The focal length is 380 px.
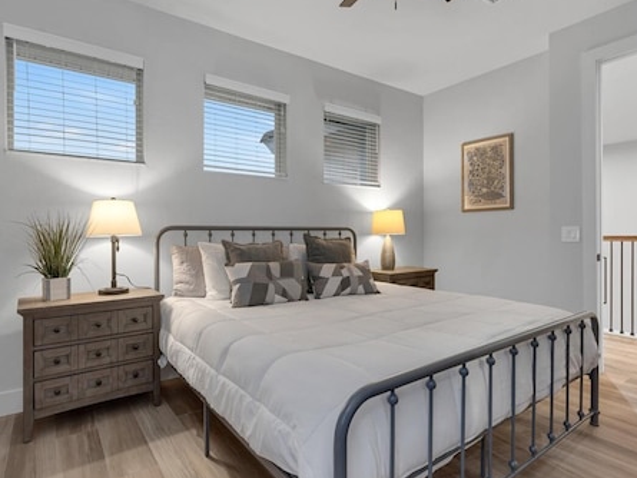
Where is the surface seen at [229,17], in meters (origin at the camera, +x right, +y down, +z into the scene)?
(-0.72, -1.81, 3.13)

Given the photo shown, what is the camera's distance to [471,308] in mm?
2330

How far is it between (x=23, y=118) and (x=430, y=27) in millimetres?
3195

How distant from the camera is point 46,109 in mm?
2655

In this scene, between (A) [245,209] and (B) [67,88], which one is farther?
(A) [245,209]

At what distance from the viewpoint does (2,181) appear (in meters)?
2.48

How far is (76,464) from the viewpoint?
1969 millimetres

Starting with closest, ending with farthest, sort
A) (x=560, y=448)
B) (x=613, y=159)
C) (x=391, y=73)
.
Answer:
1. (x=560, y=448)
2. (x=391, y=73)
3. (x=613, y=159)

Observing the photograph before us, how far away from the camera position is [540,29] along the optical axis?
10.9 feet

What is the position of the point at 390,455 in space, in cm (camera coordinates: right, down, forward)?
(23, 68, 121)

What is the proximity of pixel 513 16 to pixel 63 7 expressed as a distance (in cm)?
341

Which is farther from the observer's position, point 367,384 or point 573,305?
point 573,305

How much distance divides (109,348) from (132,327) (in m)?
0.18

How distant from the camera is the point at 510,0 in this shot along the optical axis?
291cm

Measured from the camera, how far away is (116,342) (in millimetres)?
2464

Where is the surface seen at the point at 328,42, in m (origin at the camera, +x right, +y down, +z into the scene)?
(0.09, -1.82, 3.53)

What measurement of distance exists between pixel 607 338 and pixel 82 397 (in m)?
5.07

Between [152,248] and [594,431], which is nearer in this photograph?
[594,431]

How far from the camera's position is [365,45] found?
359 cm

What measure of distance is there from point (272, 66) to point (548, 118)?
2.65 m

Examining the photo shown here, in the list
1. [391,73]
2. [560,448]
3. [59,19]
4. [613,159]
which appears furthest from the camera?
[613,159]

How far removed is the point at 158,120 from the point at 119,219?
936 mm

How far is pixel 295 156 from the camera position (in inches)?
149
